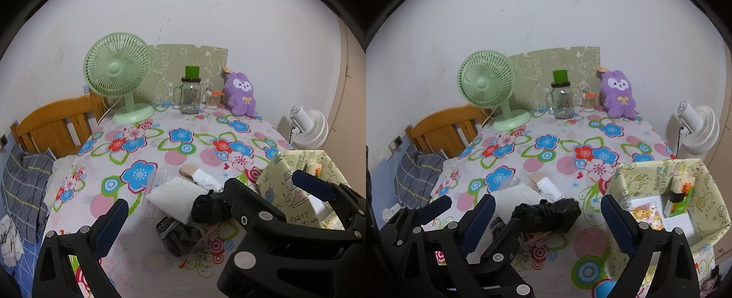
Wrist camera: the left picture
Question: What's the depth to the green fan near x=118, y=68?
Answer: 297mm

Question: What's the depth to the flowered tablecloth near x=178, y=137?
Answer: 396mm

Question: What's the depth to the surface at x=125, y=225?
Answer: 202mm

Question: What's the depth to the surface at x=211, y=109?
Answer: 571mm

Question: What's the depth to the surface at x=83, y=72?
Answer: 282mm

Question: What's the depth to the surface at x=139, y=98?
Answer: 582mm

